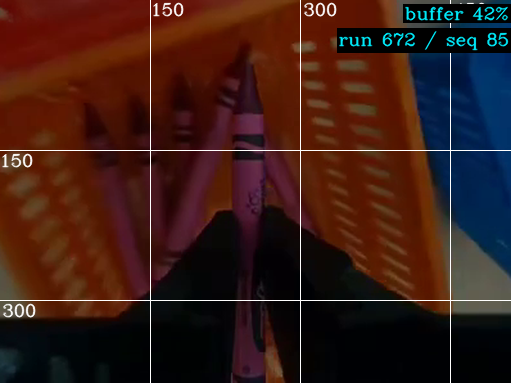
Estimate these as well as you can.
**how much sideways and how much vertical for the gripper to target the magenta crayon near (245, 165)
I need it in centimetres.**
0.3 cm left, then 2.0 cm up.

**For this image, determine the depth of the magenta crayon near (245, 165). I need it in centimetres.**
~9.6 cm.

